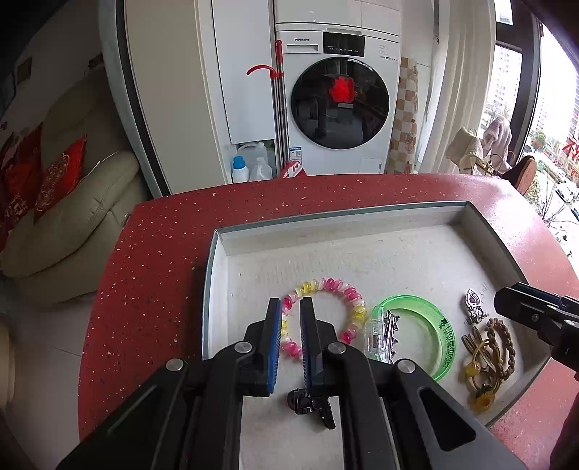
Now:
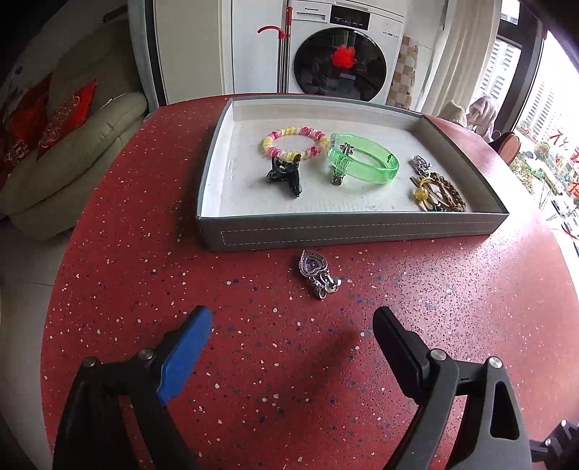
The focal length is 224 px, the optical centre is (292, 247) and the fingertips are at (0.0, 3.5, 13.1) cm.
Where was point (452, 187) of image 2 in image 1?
[504, 327]
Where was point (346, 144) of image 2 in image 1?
[389, 314]
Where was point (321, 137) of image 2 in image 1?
[353, 298]
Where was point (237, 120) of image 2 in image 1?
[233, 255]
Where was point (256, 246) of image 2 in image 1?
out of view
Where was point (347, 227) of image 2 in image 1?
out of view
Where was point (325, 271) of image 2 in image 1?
out of view
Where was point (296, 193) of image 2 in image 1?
[327, 427]
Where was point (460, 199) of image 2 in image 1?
[511, 348]
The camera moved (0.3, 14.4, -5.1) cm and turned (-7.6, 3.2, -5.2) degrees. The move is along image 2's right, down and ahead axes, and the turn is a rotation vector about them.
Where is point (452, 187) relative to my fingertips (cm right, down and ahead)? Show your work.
Same point in image 1: (504, 327)
Lens distortion: too large to triangulate
Depth ~ 20.1 cm
Right of the camera ~ 18.4 cm
Down from the camera ~ -6.9 cm
From the fingertips = (right, down, depth) - fingertips = (18.4, -6.9, 20.1) - (0.0, 3.5, 13.1) = (18.4, -10.4, 7.0) cm
Between the fingers? no
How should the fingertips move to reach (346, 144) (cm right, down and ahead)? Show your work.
Same point in image 1: (389, 314)
Lens distortion: too large to triangulate
Depth ~ 21.3 cm
Right of the camera ~ 5.7 cm
Down from the camera ~ -10.9 cm
From the fingertips = (right, down, depth) - fingertips = (5.7, -10.9, 21.3) - (0.0, 3.5, 13.1) = (5.7, -14.4, 8.2) cm
Between the fingers? no
